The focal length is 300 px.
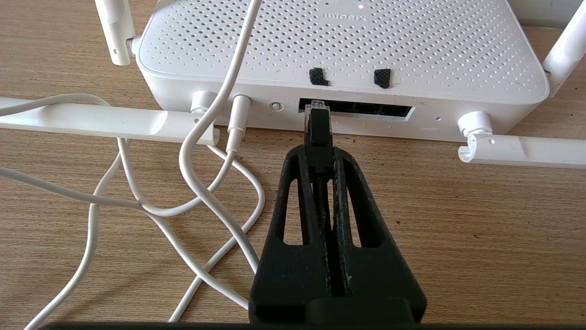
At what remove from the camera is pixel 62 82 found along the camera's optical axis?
0.570ft

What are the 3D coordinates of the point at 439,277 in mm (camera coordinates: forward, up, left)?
(129, -46, -63)

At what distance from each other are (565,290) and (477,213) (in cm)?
4.4

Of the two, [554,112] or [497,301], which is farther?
[554,112]

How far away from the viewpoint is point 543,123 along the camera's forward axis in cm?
17.3

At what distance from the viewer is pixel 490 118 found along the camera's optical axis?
0.481 ft

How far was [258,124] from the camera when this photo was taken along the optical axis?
0.523 feet

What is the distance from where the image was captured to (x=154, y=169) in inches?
5.84

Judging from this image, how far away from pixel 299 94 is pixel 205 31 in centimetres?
5.8

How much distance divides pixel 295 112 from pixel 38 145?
135 mm

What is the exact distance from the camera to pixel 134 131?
132 mm

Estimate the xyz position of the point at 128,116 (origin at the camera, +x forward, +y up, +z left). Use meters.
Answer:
(0.134, 0.025, 0.074)

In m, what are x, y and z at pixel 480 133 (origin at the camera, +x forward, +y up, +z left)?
(0.140, 0.019, -0.089)

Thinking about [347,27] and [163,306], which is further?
[347,27]

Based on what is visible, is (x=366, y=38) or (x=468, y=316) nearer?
(x=468, y=316)

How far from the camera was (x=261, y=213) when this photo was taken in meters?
0.141

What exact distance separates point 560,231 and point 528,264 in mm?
27

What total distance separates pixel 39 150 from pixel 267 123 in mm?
118

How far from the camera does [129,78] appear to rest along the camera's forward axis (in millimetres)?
175

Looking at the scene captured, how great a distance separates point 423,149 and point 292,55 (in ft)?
0.278

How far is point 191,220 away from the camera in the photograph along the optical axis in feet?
0.450
